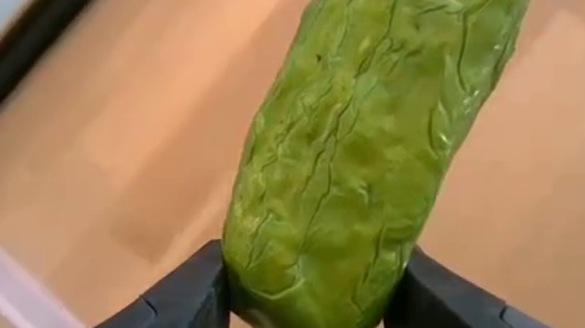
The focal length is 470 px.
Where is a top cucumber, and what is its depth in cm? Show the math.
Position in the image: (403, 45)
Opposite edges: (283, 66), (456, 151)
Apparent size = √((456 - 283)² + (151 - 66)²) = 193 px
True size ≈ 3.7 cm
Distance = focal length × true size / apparent size = 470 × 3.7 / 193 = 9.0 cm
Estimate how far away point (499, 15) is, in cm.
8.2
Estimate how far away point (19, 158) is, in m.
0.309
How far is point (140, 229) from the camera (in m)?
0.302
